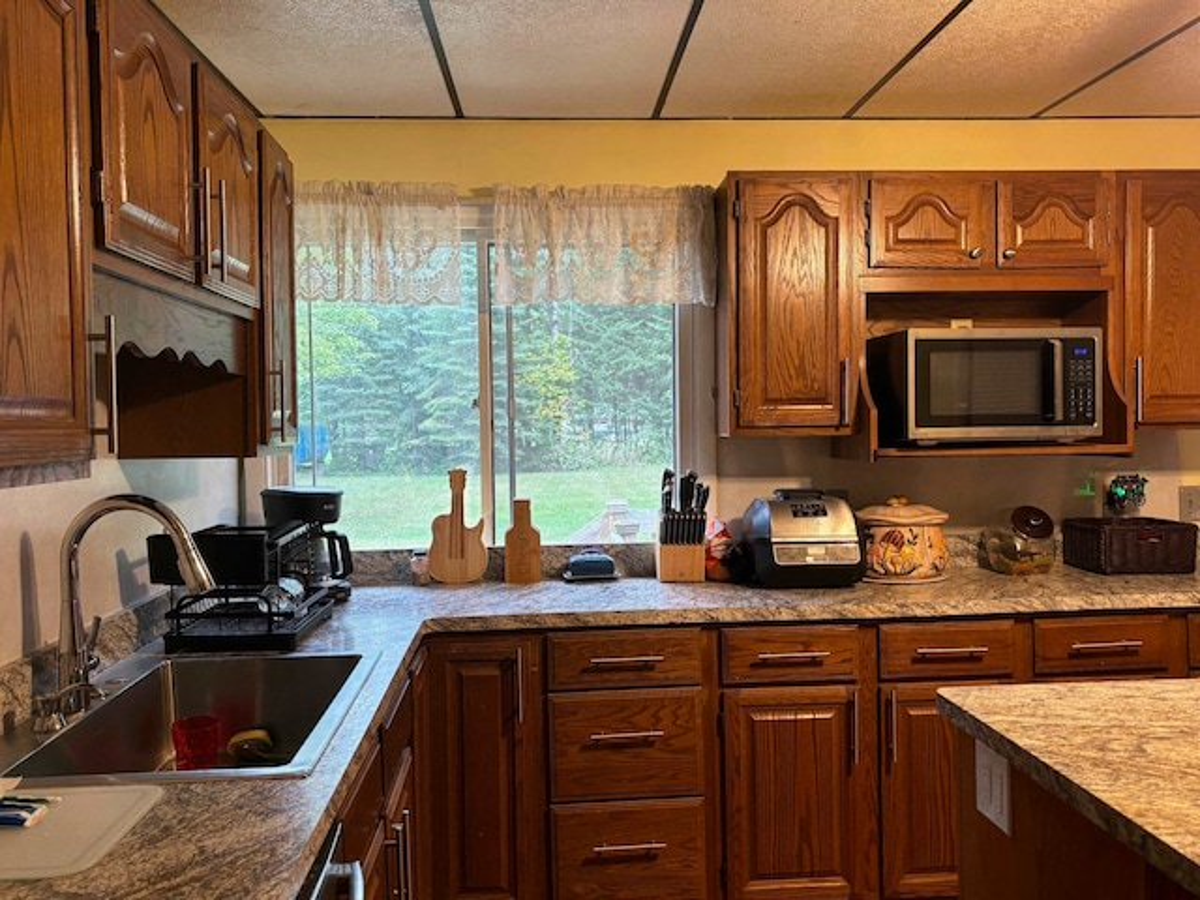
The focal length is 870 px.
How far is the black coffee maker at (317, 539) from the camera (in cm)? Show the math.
Endpoints: (334, 488), (334, 601)
Real size ≈ 31.9 cm
Size in pixels = 601 − 488 = 113 px
Depth = focal length × real size ÷ size in pixels = 870 × 31.9 ÷ 113 = 245.6 cm
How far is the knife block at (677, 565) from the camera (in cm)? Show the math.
Endpoints: (655, 563), (705, 563)
Real size ≈ 15.6 cm
Size in pixels = 705 − 655 = 50 px
Depth = focal length × real size ÷ size in pixels = 870 × 15.6 ÷ 50 = 271.4 cm
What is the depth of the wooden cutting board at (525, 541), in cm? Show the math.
Endpoints: (523, 498), (522, 584)
Real size ≈ 27.6 cm
Size in pixels = √((523 − 522)² + (584 − 498)²) = 86 px
Depth = focal length × real size ÷ size in pixels = 870 × 27.6 ÷ 86 = 279.2 cm
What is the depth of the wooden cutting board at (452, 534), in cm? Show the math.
Endpoints: (457, 467), (456, 584)
Real size ≈ 37.4 cm
Size in pixels = √((457 − 456)² + (584 − 467)²) = 117 px
Depth = focal length × real size ÷ size in pixels = 870 × 37.4 ÷ 117 = 278.1 cm
